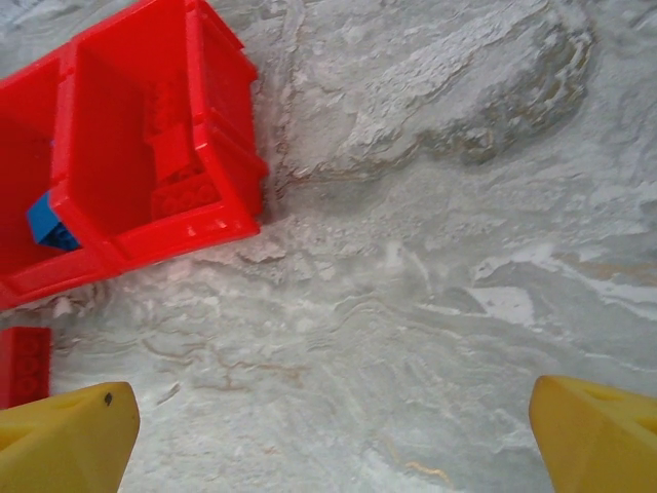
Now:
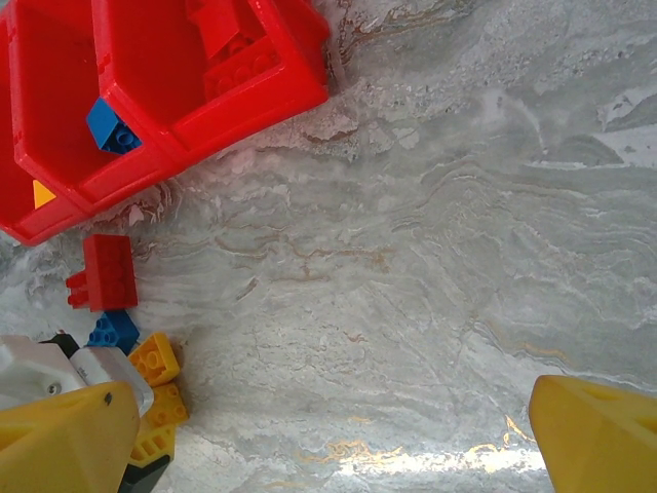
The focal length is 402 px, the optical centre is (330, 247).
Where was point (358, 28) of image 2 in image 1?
[292, 172]
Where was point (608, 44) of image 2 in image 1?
[475, 221]
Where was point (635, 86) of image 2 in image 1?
[493, 256]
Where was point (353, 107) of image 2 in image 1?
[282, 237]
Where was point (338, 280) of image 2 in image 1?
[256, 393]
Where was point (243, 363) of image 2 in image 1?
[156, 471]
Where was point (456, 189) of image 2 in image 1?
[362, 320]
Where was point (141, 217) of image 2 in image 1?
[68, 310]
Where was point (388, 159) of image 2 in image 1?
[309, 287]
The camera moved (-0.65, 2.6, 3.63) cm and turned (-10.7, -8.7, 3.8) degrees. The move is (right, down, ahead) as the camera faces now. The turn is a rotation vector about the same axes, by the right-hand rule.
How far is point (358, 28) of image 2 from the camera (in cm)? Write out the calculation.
In image 1: (292, 172)
Lens distortion: small
With the camera's turn undone = (292, 172) rotated by (10.7, 8.7, -3.8) degrees = (345, 92)
Parallax in y = 92 − 28 = 64 px
Pixels from centre = 92 − 247 = -155 px
Depth = (focal length × move down − pixels from centre × move ahead) ÷ parallax = (402 × 2.6 − (-155) × 3.63) ÷ 64 = (1045.2 − (-562.65)) ÷ 64 = 1607.85 ÷ 64 = 25.1 cm
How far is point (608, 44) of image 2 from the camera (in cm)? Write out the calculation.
In image 1: (475, 221)
Lens distortion: small
With the camera's turn undone = (475, 221) rotated by (10.7, 8.7, -3.8) degrees = (550, 126)
Parallax in y = 126 − 44 = 82 px
Pixels from centre = 126 − 247 = -121 px
Depth = (focal length × move down − pixels from centre × move ahead) ÷ parallax = (402 × 2.6 − (-121) × 3.63) ÷ 82 = (1045.2 − (-439.23)) ÷ 82 = 1484.43 ÷ 82 = 18.1 cm
